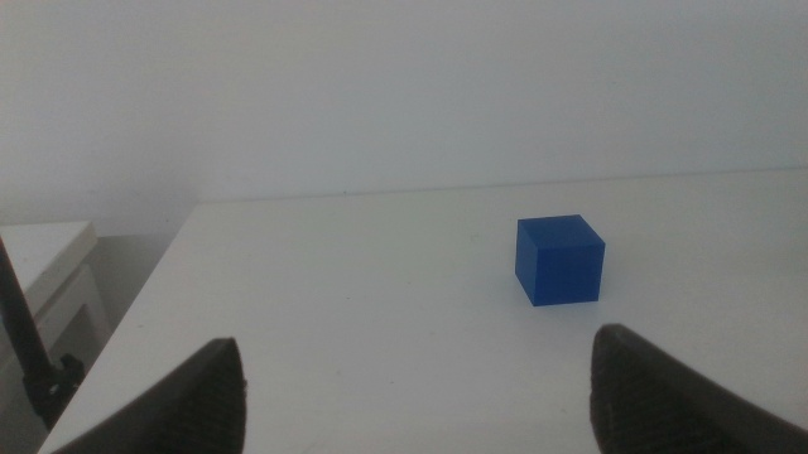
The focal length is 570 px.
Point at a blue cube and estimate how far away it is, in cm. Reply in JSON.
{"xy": [559, 245], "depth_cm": 42.3}
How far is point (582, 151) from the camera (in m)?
0.63
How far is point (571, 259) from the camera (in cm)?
42.5
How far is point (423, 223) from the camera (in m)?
0.57
